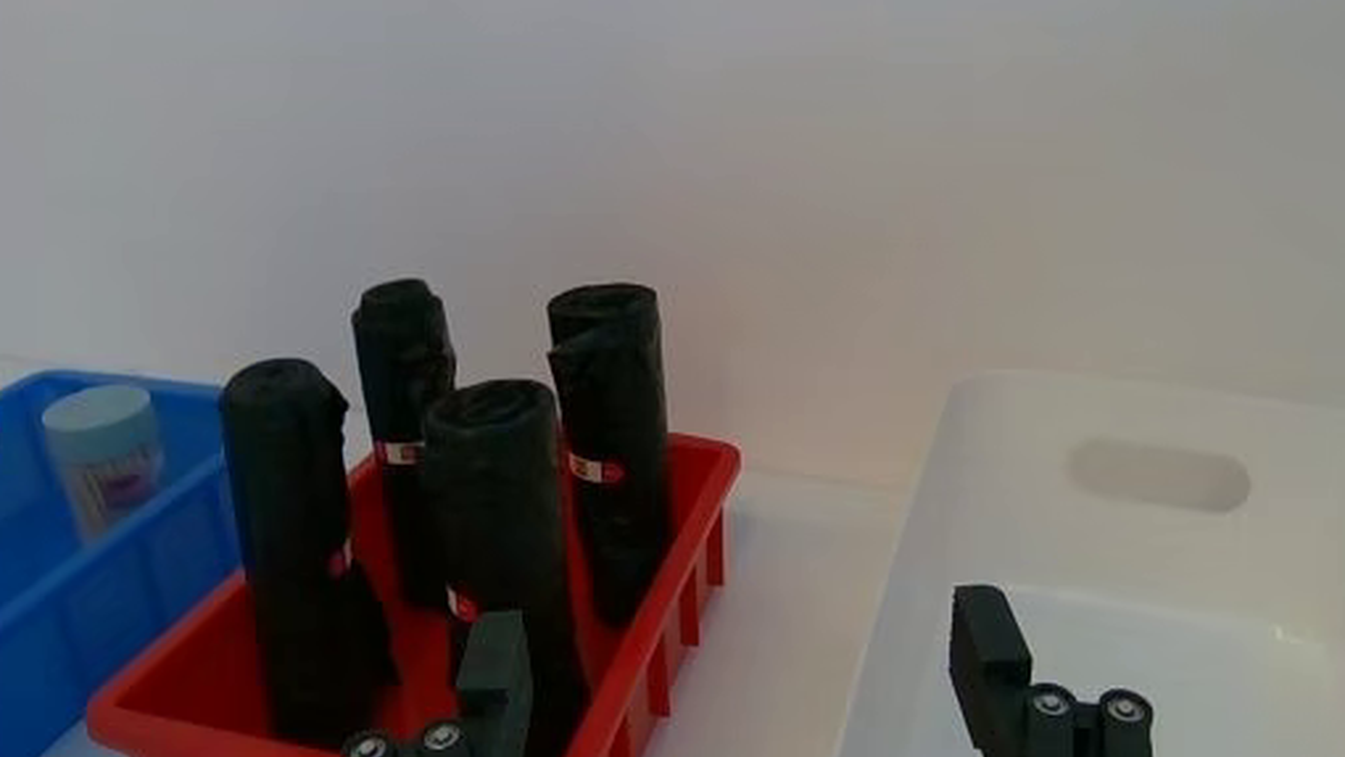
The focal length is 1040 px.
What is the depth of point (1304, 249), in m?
0.495
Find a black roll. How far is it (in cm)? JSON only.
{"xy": [325, 642], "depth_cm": 39.7}
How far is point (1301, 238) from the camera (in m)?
0.494
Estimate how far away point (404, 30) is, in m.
0.587
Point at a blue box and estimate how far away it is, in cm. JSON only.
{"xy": [61, 610], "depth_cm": 42.1}
